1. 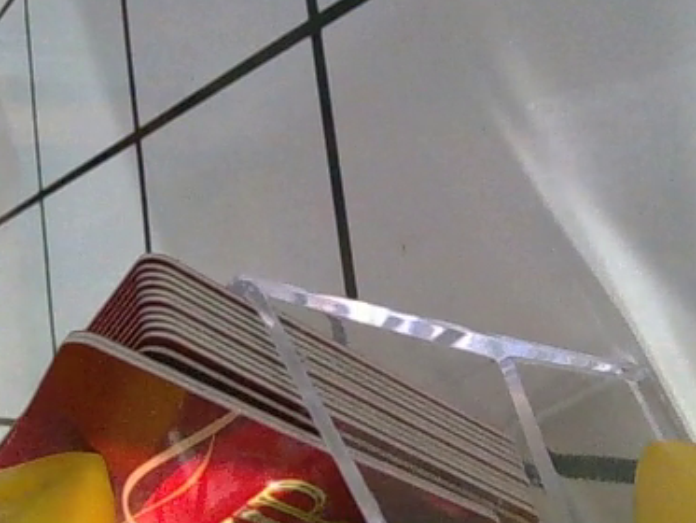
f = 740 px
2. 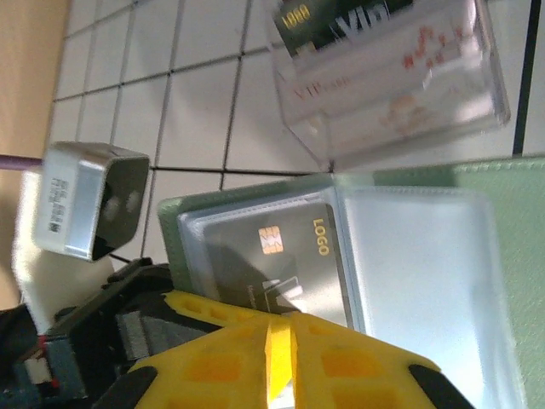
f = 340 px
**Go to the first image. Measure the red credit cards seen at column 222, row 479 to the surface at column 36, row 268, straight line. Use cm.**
26 cm.

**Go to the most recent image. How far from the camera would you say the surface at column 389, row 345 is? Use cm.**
7 cm.

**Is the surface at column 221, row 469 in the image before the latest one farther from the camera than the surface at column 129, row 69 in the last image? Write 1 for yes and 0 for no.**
0

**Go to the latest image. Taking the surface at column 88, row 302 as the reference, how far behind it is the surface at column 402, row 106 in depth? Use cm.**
4 cm.

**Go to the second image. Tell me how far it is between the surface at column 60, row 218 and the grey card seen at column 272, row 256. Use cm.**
8 cm.

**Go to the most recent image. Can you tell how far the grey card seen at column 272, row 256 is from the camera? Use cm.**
14 cm.

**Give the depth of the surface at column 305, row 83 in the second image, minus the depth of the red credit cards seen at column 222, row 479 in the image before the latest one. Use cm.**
8 cm.

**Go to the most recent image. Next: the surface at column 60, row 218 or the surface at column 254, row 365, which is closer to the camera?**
The surface at column 254, row 365.

